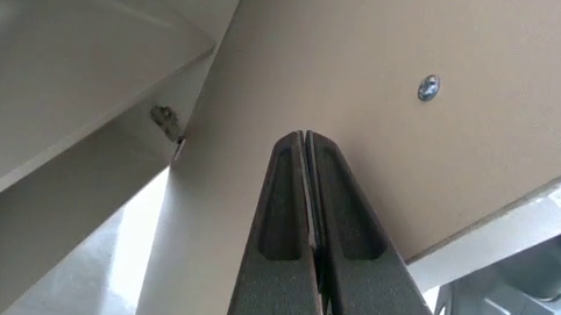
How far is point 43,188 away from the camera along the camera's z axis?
0.516 m

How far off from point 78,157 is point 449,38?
1.852 feet

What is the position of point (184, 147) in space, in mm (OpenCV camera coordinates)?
(-142, -15, 569)

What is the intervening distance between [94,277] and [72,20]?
41.9cm

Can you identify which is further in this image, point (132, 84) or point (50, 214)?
point (50, 214)

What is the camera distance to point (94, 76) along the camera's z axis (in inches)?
13.79

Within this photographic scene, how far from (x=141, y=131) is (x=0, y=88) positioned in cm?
31.9

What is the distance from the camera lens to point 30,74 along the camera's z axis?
319 millimetres

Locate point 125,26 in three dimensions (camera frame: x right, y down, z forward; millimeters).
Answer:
(-165, -140, 409)

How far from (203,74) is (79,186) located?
0.239m

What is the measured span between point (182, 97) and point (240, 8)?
163 millimetres

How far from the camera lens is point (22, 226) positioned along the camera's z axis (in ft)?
1.568

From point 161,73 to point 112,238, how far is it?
0.380m

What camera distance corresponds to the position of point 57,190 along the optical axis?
0.524m

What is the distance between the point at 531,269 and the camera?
41.0 centimetres

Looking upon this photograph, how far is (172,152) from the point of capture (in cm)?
61.6

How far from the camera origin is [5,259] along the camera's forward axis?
44.9 cm

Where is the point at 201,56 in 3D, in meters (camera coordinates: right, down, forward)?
(-0.091, -0.118, 0.448)

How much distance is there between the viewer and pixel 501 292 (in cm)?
41.9
